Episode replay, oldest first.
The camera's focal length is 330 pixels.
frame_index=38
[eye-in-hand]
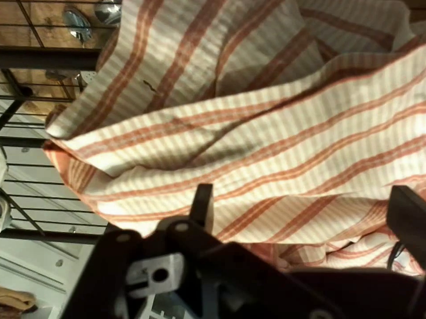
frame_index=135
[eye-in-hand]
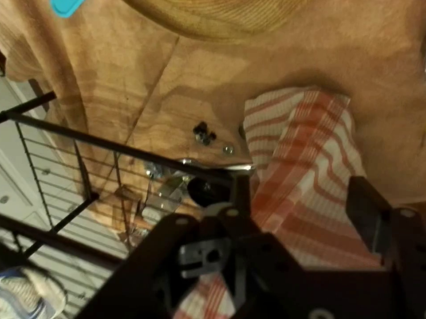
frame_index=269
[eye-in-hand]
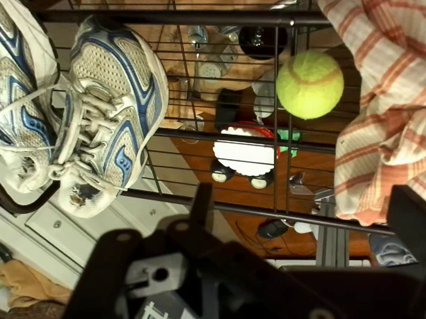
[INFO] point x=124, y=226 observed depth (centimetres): 185
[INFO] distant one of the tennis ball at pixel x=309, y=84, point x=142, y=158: point x=142, y=158
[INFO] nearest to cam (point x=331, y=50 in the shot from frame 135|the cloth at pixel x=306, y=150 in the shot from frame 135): cloth at pixel x=306, y=150 in the shot from frame 135
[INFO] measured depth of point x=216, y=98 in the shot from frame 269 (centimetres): 74
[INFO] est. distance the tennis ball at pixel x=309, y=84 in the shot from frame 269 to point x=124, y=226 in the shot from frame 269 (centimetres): 172
